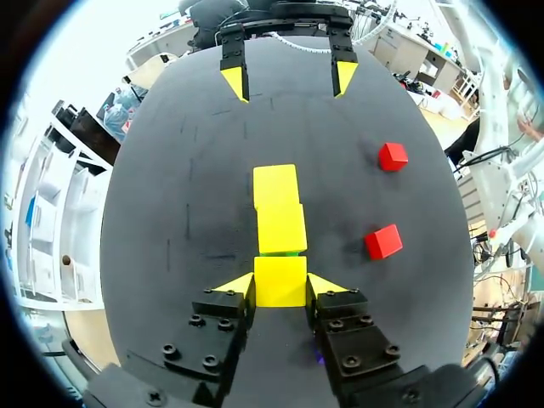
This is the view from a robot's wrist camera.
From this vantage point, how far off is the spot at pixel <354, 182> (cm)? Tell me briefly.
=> The range from the camera to the spot at pixel <354, 182> is 21.9 centimeters.
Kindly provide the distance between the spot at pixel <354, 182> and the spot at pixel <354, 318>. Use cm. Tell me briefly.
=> distance from the spot at pixel <354, 182> to the spot at pixel <354, 318> is roughly 18.7 centimeters
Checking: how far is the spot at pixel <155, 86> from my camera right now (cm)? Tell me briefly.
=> The camera sees the spot at pixel <155, 86> at a depth of 33.5 centimeters.
